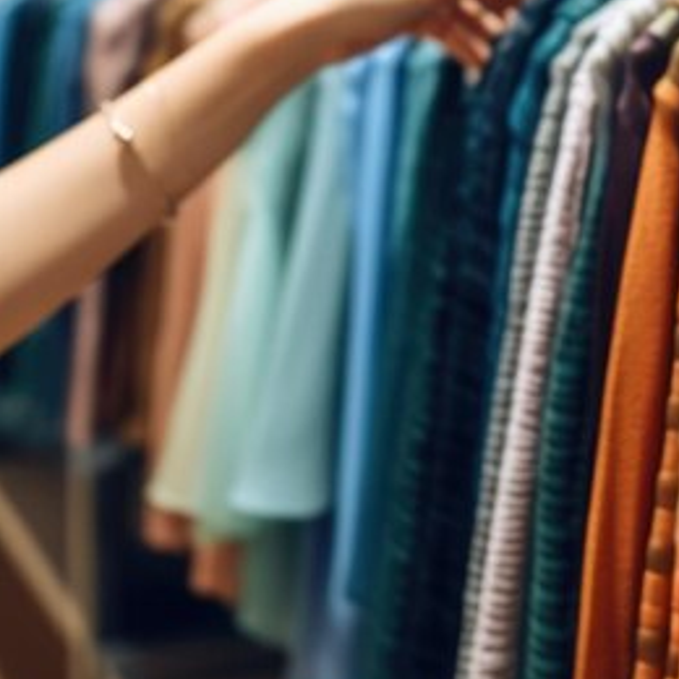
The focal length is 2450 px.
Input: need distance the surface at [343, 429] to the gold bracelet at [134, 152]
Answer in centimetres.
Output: 21.9 centimetres
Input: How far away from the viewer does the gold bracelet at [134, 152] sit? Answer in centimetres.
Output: 115.6 centimetres
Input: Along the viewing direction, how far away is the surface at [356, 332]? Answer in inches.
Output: 50.9 inches
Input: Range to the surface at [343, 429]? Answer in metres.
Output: 1.301 metres
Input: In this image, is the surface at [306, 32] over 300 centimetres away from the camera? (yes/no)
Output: no
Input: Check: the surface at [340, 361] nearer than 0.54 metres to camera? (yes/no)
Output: no
